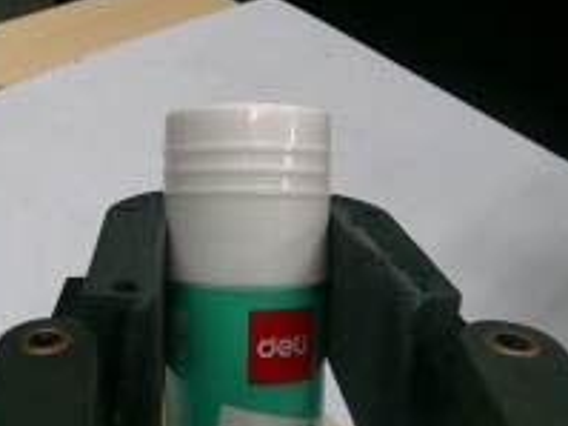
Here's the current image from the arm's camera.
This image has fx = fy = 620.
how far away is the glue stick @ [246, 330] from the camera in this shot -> 9.5 cm
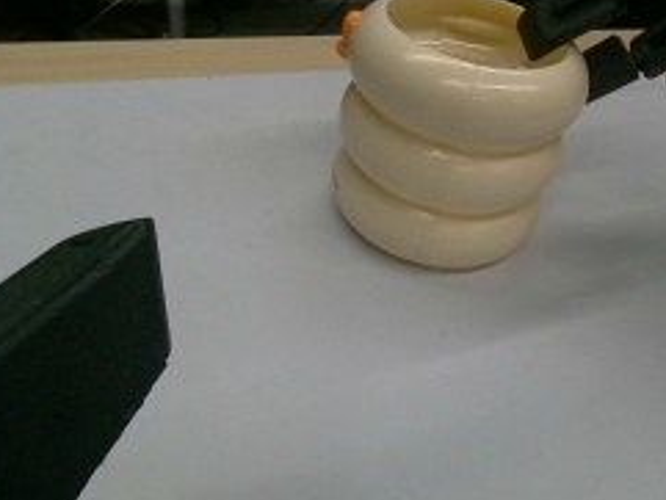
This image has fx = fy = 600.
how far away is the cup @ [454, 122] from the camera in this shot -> 22.1 cm
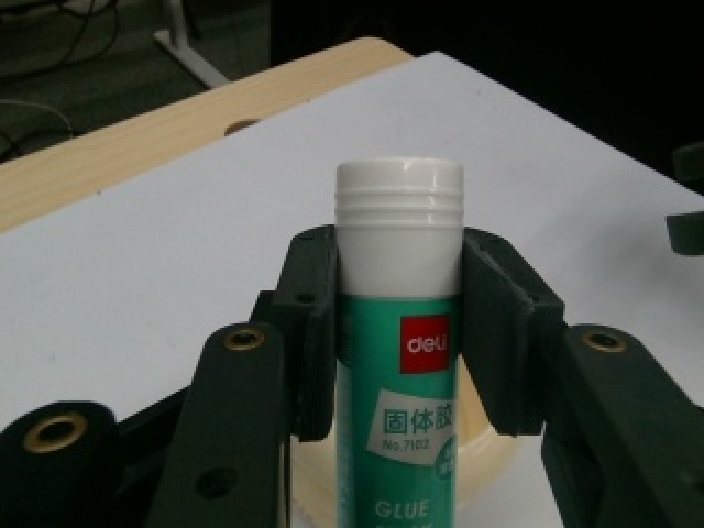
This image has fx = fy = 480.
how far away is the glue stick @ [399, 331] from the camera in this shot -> 9.5 cm
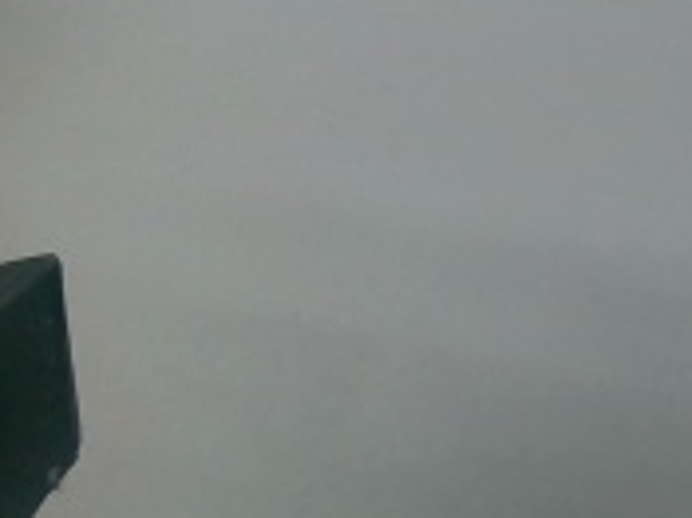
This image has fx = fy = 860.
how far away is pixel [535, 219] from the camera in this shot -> 18.4 cm
